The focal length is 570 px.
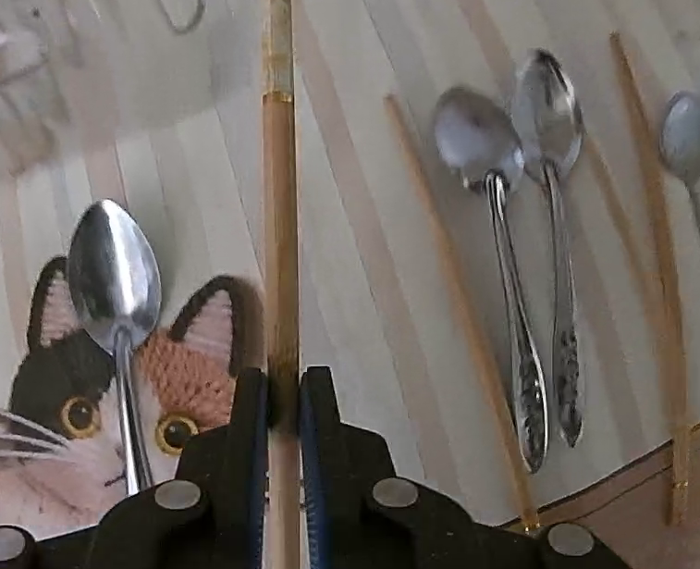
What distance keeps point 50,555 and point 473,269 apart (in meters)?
0.201

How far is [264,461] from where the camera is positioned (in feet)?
0.314

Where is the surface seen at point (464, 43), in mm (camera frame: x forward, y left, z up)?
(253, -58, 115)

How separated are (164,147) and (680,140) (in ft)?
0.860

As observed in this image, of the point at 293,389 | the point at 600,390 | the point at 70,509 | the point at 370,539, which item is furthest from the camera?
the point at 600,390

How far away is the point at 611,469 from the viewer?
23.2cm

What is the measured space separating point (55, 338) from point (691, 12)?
394 millimetres

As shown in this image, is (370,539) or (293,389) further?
(293,389)

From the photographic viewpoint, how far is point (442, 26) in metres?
0.252

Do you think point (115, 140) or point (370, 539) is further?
point (115, 140)

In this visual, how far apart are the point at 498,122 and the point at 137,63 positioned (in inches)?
6.21

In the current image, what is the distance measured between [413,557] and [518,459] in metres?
0.173

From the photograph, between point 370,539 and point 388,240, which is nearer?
point 370,539

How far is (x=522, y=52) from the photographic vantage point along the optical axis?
0.837ft

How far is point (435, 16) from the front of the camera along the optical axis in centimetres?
25.3

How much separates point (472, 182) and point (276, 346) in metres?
0.147

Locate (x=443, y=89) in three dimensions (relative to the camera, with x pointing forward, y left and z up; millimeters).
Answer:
(247, -45, 89)

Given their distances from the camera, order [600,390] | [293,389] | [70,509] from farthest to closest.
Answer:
[600,390], [70,509], [293,389]

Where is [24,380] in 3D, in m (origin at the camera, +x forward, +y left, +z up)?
(0.209, 0.136, -0.044)

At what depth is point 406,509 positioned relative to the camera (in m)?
0.078

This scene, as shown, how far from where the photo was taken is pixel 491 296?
23.6 cm

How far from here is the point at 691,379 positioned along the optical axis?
0.796ft

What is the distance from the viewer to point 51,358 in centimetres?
21.2
